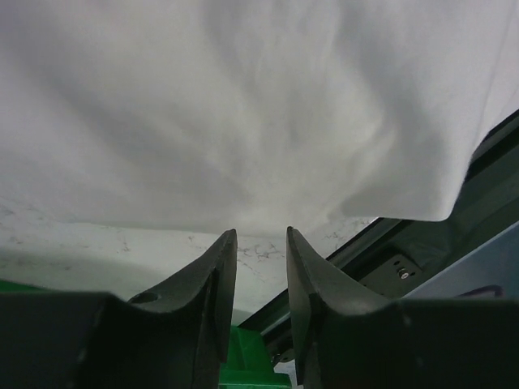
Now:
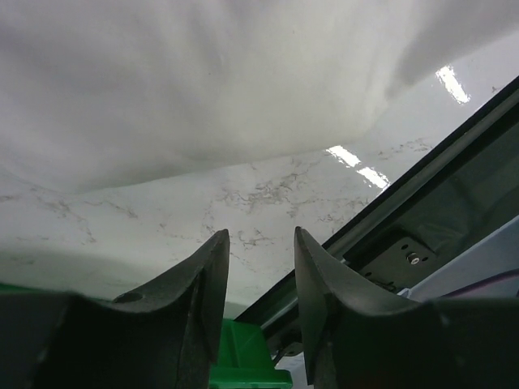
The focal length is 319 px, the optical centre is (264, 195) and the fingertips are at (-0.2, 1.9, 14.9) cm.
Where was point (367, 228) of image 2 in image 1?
[366, 245]
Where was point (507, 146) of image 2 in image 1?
[489, 178]
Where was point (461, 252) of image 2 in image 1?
[442, 269]
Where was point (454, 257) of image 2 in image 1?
[436, 273]
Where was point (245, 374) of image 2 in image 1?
[249, 376]
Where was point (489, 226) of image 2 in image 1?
[468, 246]
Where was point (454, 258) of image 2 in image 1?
[436, 274]
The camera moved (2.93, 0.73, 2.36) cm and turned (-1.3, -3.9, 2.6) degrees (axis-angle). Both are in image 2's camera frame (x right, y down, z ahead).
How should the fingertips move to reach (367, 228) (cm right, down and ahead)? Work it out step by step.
Match in image 1: (366, 245)
Lens distortion: small
Without the rotation = (366, 245) rotated by (1.3, 3.9, -2.6) degrees = (392, 233)
Parallax in x = 392 - 367 = 25 px
Pixels from centre = 392 - 264 = 128 px
Depth = (focal length × move right - pixels from centre × move ahead) / parallax = (319 × 2.93 - 128 × 2.36) / 25 = (934.67 - 302.08) / 25 = 632.59 / 25 = 25.3 cm
Right of the camera = (x - centre x) × depth / focal length = (367 - 264) × 25.3 / 319 = 8.2 cm
Down from the camera = (y - centre y) × depth / focal length = (228 - 195) × 25.3 / 319 = 2.6 cm
Offset = (right, down, depth) - fingertips = (8.2, 2.6, 25.3) - (-0.2, 1.9, 14.9) = (8.4, 0.7, 10.4) cm
Is that point where the fingertips would close? no
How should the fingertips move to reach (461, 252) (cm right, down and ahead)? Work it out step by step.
Match in image 1: (442, 269)
Lens distortion: small, but the shift is too small to rely on once the turn is undone
Estimated depth ≈ 31.1 cm
Right of the camera ≈ 19.4 cm
Down from the camera ≈ 5.6 cm
Offset = (right, down, depth) - fingertips = (19.4, 5.6, 31.1) - (-0.2, 1.9, 14.9) = (19.6, 3.7, 16.2) cm
Is that point where the fingertips would close? no
